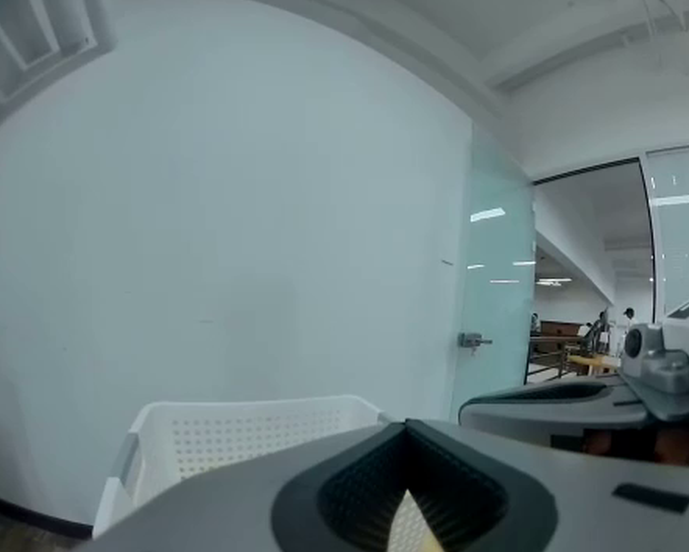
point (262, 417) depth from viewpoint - 34.9cm.
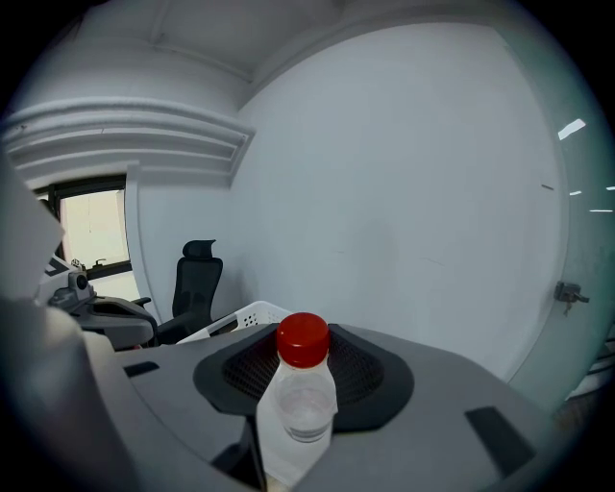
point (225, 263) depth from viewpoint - 150.0cm.
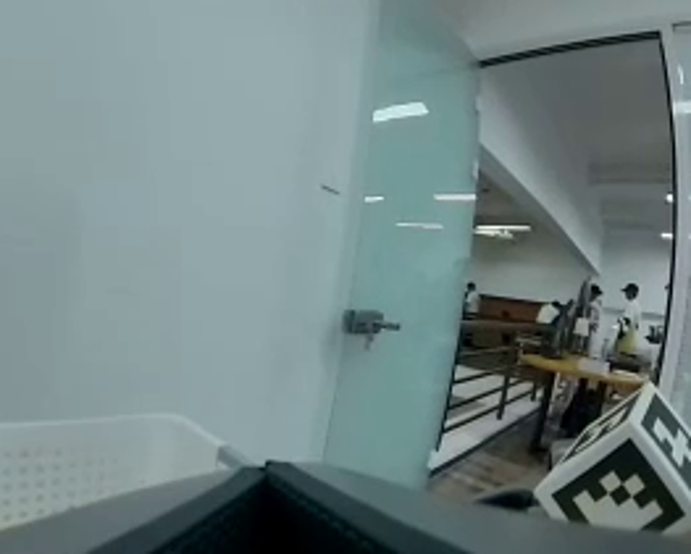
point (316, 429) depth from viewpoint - 135.0cm.
